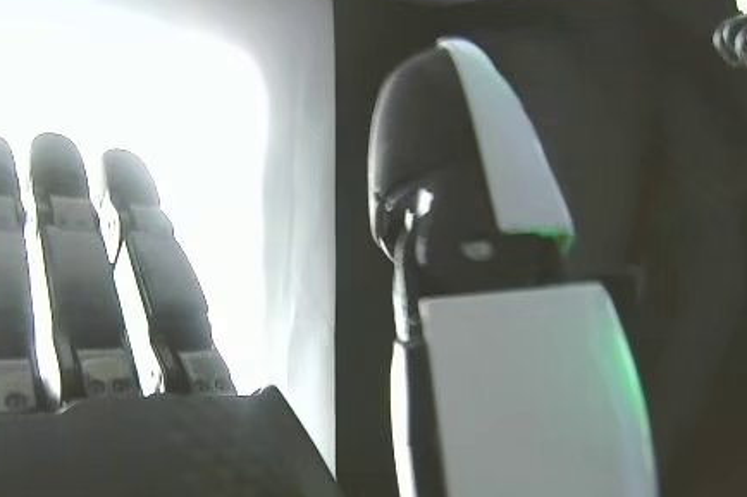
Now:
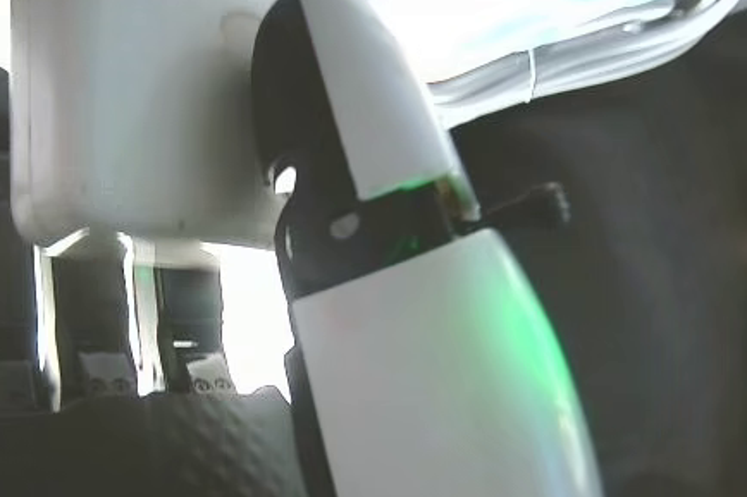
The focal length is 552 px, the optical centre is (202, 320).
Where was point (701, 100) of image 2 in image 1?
[635, 44]
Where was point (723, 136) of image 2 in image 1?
[645, 82]
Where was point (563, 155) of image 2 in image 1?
[506, 71]
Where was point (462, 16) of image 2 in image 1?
out of view
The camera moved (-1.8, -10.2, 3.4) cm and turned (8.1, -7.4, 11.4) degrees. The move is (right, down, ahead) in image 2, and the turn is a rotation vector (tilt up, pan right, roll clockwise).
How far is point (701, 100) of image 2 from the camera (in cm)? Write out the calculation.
Match in image 1: (635, 44)
Lens distortion: too large to triangulate
Depth by eye ≈ 54.5 cm
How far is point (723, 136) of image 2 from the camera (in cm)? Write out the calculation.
Match in image 1: (645, 82)
Lens distortion: too large to triangulate
Depth by eye ≈ 54.3 cm
